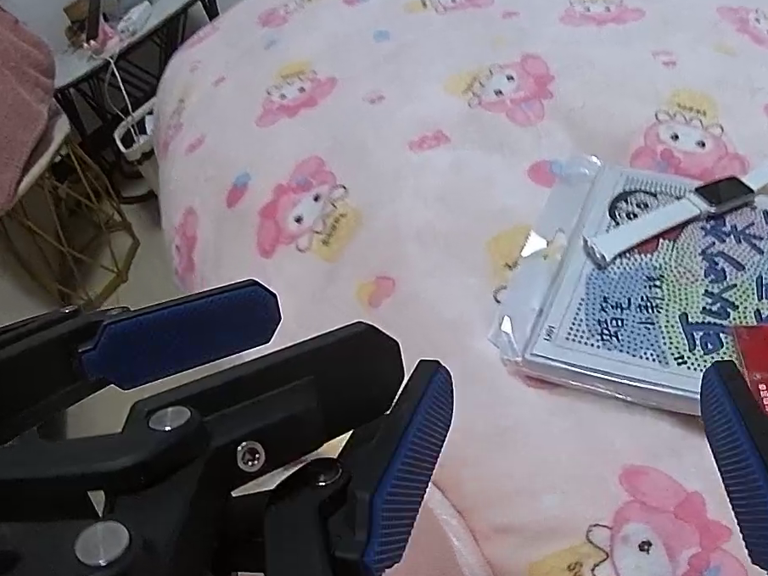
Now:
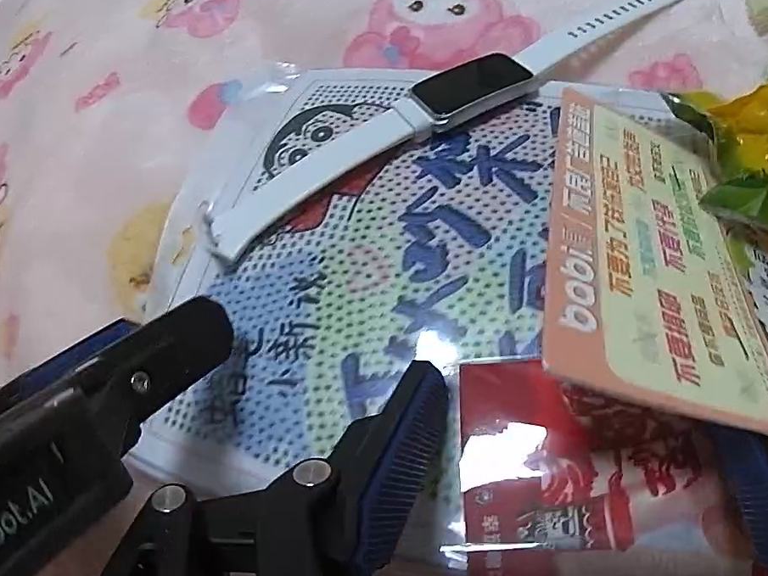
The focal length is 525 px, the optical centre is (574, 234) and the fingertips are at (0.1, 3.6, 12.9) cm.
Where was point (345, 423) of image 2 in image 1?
[685, 343]
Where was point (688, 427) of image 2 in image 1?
out of view
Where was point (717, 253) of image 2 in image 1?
out of view
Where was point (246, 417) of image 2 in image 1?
[625, 338]
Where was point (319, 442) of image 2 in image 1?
[670, 349]
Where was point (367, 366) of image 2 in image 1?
[692, 318]
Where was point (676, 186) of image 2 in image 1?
out of view
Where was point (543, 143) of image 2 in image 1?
[762, 227]
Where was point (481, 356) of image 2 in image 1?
[747, 318]
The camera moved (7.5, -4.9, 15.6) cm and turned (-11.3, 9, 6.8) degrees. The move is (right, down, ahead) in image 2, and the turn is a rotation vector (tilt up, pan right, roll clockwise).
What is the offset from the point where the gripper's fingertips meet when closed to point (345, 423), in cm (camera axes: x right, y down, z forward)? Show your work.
In image 1: (685, 343)
Lens distortion: too large to triangulate
Depth: about 11.7 cm
Right of the camera: about -5.8 cm
Down from the camera: about 4.8 cm
Offset = (right, down, depth) - fingertips = (-5.8, 4.8, 11.7) - (0.1, 3.6, 12.9) = (-5.9, 1.2, -1.2) cm
Between the fingers? no
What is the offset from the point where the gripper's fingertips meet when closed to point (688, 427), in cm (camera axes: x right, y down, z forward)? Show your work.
In image 1: out of view, so can't triangulate
Depth: about 11.5 cm
Right of the camera: about 2.7 cm
Down from the camera: about 4.5 cm
Offset = (right, down, depth) - fingertips = (2.7, 4.5, 11.5) - (0.1, 3.6, 12.9) = (2.6, 0.9, -1.4) cm
Between the fingers? maybe
